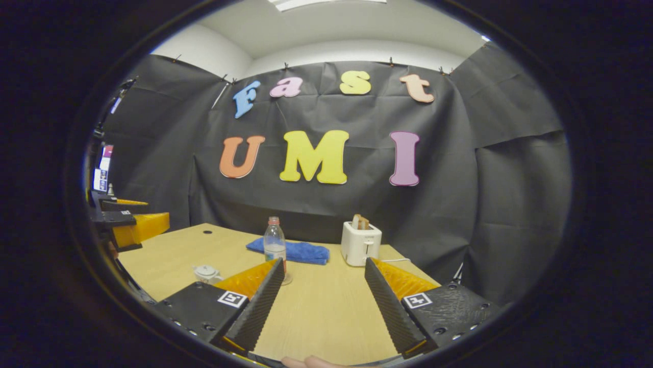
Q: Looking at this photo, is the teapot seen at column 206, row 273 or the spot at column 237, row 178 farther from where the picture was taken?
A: the spot at column 237, row 178
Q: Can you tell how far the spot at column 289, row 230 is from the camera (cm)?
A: approximately 86.8 cm
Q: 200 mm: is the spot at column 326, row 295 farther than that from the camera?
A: yes
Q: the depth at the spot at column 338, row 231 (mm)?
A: approximately 831 mm
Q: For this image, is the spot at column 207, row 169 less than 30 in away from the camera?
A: no
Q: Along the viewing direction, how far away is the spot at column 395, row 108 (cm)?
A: approximately 76.3 cm
